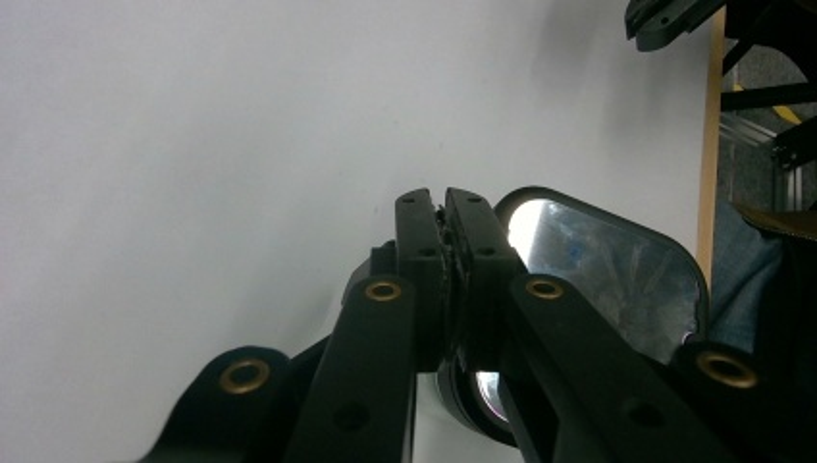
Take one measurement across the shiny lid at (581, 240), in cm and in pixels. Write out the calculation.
True size ≈ 7.2 cm
Edges: (514, 191), (704, 330)
Apparent size = √((704 − 514)² + (330 − 191)²) = 235 px
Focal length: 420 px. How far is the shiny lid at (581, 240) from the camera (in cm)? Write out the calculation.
Distance = focal length × true size / apparent size = 420 × 7.2 / 235 = 12.9 cm
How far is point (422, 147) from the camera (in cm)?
22.7
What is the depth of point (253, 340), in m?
0.179
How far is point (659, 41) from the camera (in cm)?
20.7
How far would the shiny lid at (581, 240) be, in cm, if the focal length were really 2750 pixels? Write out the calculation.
Distance = focal length × true size / apparent size = 2750 × 7.2 / 235 = 84.3 cm
